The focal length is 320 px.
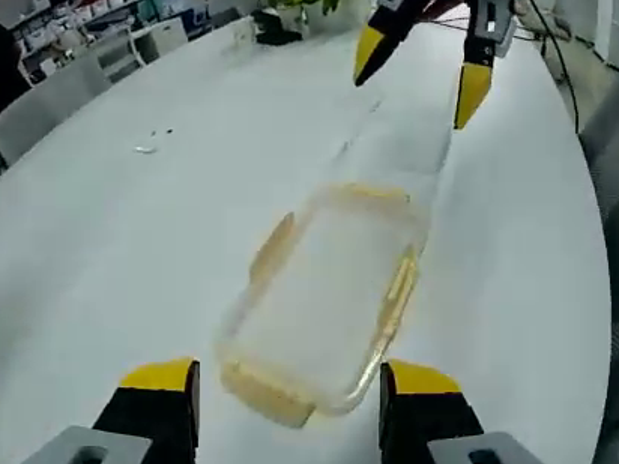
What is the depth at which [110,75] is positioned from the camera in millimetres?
2329

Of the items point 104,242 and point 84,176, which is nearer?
point 104,242

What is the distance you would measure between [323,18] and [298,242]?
0.721 meters

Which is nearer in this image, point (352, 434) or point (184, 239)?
point (352, 434)

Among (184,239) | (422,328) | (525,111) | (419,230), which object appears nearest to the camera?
(422,328)

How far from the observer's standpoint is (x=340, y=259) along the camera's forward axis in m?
0.248

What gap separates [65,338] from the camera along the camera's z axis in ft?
0.734

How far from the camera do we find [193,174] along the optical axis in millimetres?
360

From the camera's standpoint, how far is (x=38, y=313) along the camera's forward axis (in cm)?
24.6

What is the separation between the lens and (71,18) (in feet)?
10.327

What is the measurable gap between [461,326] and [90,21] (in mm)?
5856

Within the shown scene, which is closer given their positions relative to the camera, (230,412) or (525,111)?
(230,412)

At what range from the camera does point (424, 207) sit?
27.0 centimetres

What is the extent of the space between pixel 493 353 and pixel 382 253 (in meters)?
0.117

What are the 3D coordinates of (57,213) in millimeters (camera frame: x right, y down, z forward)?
(-375, -22, 366)

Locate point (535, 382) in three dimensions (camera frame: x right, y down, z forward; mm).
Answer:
(152, 101, 154)

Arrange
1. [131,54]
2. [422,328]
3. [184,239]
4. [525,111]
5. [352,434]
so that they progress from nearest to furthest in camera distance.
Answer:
[352,434] → [422,328] → [184,239] → [525,111] → [131,54]

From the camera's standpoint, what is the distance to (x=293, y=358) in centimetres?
20.0

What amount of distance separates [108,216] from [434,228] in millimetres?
360

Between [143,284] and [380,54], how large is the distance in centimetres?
27.9

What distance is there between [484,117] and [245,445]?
0.440 meters

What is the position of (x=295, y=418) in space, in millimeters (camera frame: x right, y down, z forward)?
(-7, 115, 171)

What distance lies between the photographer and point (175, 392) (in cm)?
8.0
